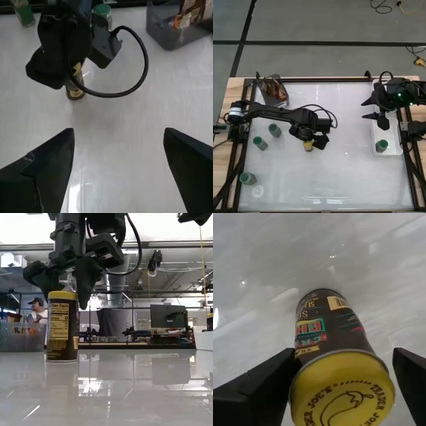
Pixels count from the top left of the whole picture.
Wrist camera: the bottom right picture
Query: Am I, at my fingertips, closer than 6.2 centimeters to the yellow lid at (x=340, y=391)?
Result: Yes
